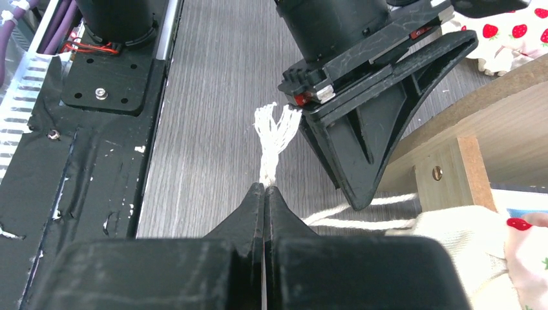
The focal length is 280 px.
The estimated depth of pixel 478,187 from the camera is 15.7 centimetres.
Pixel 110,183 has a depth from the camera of 23.7 centimetres.
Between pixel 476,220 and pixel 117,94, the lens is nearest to pixel 476,220.
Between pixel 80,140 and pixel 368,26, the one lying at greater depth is pixel 80,140.
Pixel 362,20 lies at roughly 14.9 centimetres from the camera.
